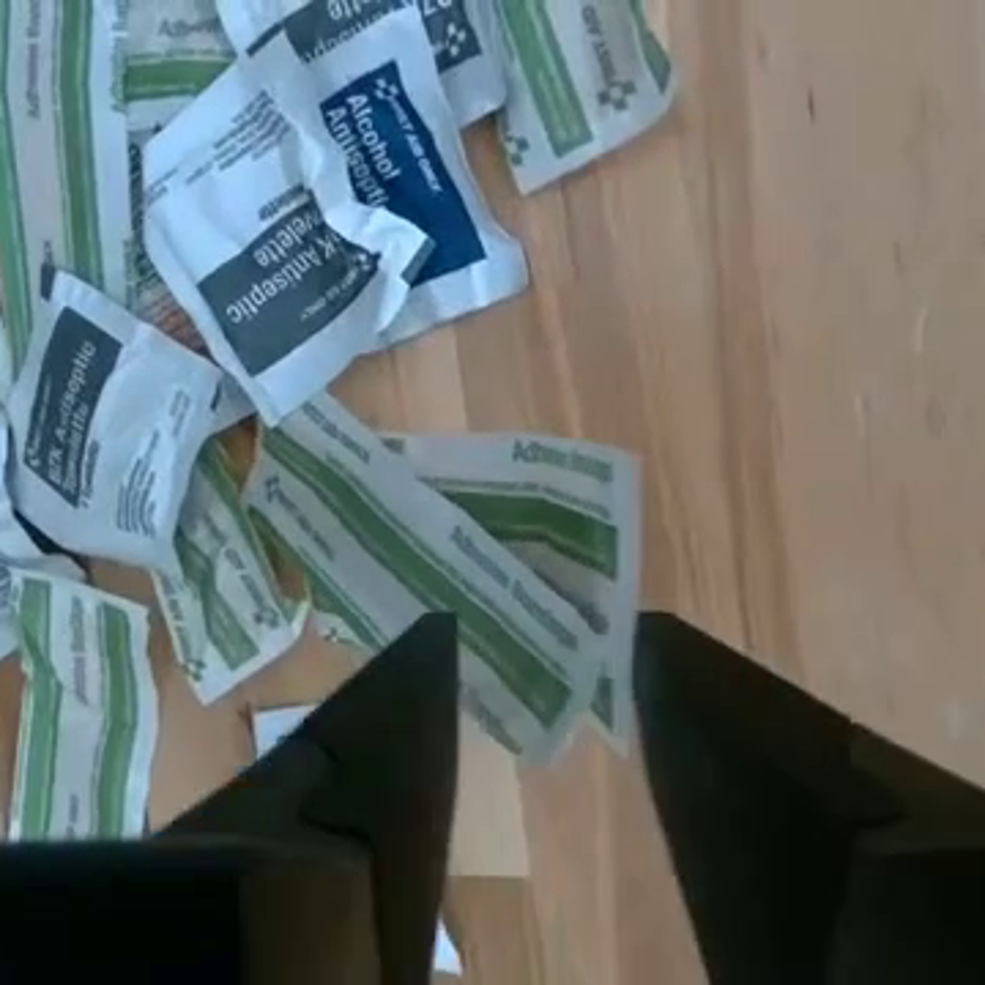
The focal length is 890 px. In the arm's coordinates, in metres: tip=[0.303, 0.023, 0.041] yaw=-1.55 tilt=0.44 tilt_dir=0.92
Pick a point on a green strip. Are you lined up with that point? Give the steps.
Green strip: pixel (502, 647)
Spot straight below the gripper: (624, 581)
Error right in the image ≈ -0.019 m
Error up in the image ≈ -0.012 m
Image right, in the arm's axes = (cos(yaw), sin(yaw)) = (cos(-1.55), sin(-1.55)) = (0.021, -1.000)
Image up, in the arm's axes = (-sin(yaw), cos(yaw)) = (1.000, 0.021)
Move = error right × image right + error up × image up = -0.019 × (0.021, -1.000) + (-0.012) × (1.000, 0.021) = (-0.012, 0.019) m
Goal = tip + move = (0.303, 0.023) + (-0.012, 0.019) = (0.291, 0.042) m
Distance to move = √((-0.012)² + 0.019²) = 0.022 m
Lined up (within 0.02 m)? 0.022 ≥ 0.02, so no
